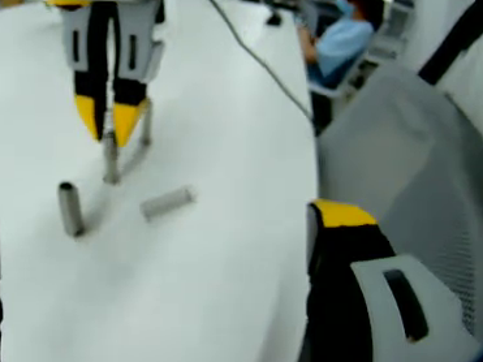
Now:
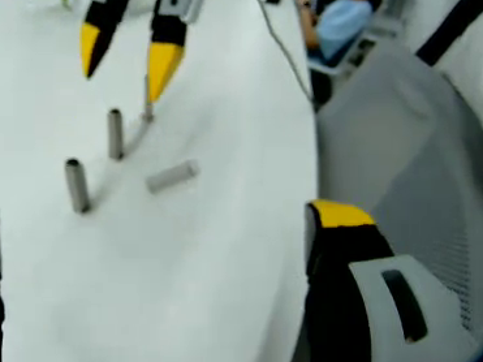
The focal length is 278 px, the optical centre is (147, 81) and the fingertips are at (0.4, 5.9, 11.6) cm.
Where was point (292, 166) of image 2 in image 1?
[291, 189]
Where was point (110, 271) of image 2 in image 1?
[104, 295]
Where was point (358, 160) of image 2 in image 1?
[359, 182]
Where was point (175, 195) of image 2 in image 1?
[172, 221]
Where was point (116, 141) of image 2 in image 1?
[111, 165]
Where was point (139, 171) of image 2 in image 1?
[135, 195]
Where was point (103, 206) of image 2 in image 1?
[98, 230]
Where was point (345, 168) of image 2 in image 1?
[347, 189]
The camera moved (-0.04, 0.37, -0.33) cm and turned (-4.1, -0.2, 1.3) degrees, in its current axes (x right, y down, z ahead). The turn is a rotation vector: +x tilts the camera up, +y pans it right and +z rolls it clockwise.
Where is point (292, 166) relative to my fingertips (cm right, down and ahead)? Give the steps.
In image 1: (291, 189)
Lens distortion: too large to triangulate
Depth ≈ 26.8 cm
Right of the camera ≈ 16.0 cm
Down from the camera ≈ 9.4 cm
From the fingertips = (right, down, depth) - fingertips = (16.0, 9.4, 26.8) - (0.4, 5.9, 11.6) = (15.6, 3.5, 15.2) cm
Would closing now pinch that exact spot? no
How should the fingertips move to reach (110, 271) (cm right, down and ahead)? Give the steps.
In image 1: (104, 295)
Lens distortion: too large to triangulate
Depth ≈ 16.9 cm
Right of the camera ≈ -2.8 cm
Down from the camera ≈ 14.1 cm
From the fingertips = (right, down, depth) - fingertips = (-2.8, 14.1, 16.9) - (0.4, 5.9, 11.6) = (-3.2, 8.2, 5.3) cm
Would closing now pinch that exact spot? no
